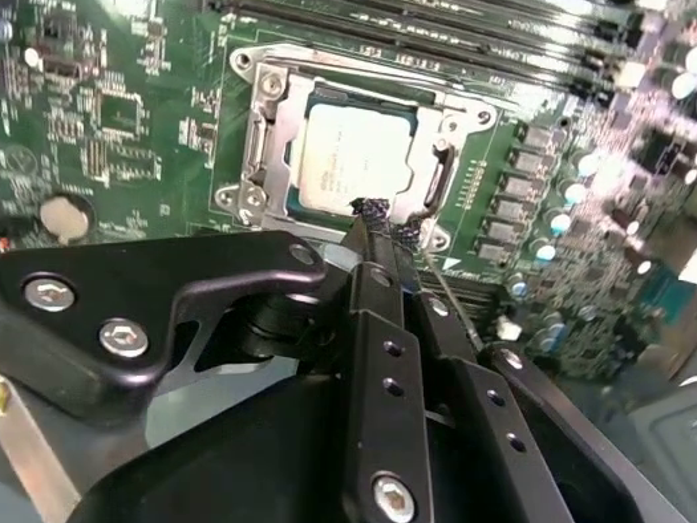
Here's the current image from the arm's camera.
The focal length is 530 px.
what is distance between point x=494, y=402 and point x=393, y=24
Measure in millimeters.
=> 145 mm.
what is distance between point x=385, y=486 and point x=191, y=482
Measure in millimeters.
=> 23 mm.
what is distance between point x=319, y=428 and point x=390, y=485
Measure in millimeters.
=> 17 mm.
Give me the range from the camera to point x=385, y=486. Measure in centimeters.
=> 6.3 cm.
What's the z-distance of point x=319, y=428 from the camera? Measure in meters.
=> 0.077 m.
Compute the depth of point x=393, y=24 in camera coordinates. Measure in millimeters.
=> 188 mm.
